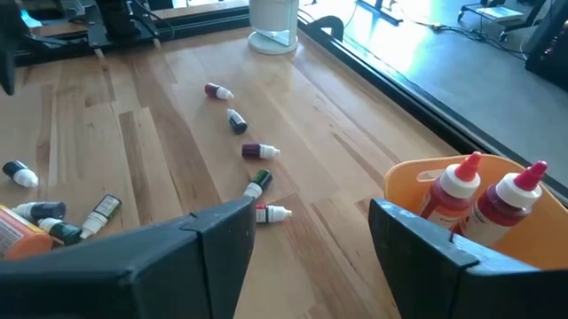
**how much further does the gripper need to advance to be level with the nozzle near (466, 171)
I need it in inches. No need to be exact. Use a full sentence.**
Looking down the gripper's axis, the fingertips are behind the nozzle near (466, 171) by 5 inches.

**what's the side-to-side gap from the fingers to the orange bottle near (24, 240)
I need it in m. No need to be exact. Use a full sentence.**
The horizontal offset in the image from the tool tip to the orange bottle near (24, 240) is 0.25 meters left.

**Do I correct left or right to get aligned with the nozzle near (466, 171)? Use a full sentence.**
In this image, the nozzle near (466, 171) sits on the gripper's right.

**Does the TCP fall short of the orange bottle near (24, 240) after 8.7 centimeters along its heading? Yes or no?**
Yes

